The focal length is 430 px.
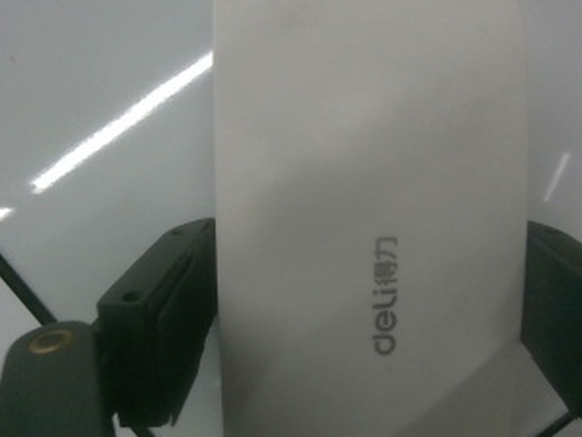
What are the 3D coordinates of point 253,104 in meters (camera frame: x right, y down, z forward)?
(-0.007, -0.021, 0.080)

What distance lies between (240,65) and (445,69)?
0.039 m

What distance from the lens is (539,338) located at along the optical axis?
0.078 metres

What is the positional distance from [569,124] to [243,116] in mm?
87

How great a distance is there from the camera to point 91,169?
9.9 cm

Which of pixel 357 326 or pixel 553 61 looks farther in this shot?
pixel 553 61

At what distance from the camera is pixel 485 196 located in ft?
0.264

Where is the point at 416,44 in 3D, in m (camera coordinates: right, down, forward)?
(0.024, -0.033, 0.079)

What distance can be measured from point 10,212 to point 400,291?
8.7cm

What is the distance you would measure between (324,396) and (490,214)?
0.048 metres

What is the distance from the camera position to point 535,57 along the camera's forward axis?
104mm

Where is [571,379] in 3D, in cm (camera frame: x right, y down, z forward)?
(4.8, 2.7, 6.9)

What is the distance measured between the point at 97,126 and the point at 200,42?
0.106 feet

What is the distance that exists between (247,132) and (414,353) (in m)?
0.053

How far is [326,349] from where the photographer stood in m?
0.081

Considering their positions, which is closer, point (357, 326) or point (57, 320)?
point (357, 326)

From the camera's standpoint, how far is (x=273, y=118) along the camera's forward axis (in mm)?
80

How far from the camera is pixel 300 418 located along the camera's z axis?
0.272 ft

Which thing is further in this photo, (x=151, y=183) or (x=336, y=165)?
(x=151, y=183)

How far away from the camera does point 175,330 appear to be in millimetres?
72

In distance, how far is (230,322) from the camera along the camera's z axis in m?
0.083
